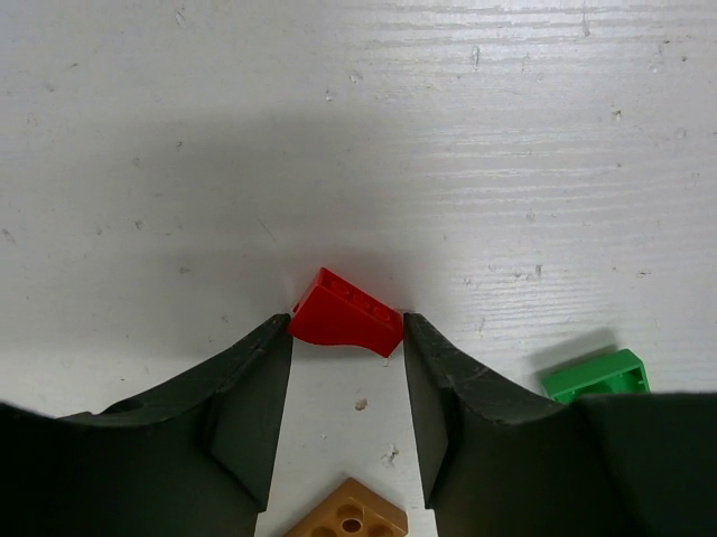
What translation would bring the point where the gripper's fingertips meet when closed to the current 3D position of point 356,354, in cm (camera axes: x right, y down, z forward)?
(0.4, 1.2, 0.6)

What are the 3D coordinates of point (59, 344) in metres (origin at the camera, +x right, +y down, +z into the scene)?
(-0.108, 0.025, 0.155)

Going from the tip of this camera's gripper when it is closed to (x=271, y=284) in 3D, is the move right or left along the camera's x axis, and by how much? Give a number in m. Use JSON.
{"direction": "left", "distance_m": 0.024}

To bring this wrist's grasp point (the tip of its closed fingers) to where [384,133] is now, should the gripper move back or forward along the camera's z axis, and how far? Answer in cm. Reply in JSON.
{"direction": "back", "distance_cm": 2.1}

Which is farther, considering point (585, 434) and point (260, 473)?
point (260, 473)

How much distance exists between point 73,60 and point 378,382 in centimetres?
13.7

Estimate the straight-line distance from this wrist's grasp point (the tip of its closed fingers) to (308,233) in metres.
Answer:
0.033

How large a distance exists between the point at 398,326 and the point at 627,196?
0.082m

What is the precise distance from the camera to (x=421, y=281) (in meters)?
0.145

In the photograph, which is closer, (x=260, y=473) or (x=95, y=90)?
(x=260, y=473)

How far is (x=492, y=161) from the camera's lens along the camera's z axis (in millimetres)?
131

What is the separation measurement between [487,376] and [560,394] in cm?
7.6

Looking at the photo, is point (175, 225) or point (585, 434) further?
point (175, 225)

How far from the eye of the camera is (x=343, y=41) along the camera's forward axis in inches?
4.73

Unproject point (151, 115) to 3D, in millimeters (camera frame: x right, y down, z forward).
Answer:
(-61, -47, 127)

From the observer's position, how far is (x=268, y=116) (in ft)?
0.418

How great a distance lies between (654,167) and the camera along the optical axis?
0.131 meters

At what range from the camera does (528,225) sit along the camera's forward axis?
0.454ft

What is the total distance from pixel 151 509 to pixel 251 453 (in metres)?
0.039

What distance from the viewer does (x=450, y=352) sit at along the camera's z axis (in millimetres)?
103

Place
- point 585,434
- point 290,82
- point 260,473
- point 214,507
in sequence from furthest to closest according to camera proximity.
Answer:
point 290,82
point 260,473
point 214,507
point 585,434

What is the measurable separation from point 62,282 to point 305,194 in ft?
0.291

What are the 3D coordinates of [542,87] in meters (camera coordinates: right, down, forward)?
(0.052, -0.053, 0.124)

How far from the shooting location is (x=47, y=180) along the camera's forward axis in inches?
5.28

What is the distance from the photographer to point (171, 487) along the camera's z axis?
0.200 feet

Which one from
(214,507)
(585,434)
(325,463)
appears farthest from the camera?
(325,463)
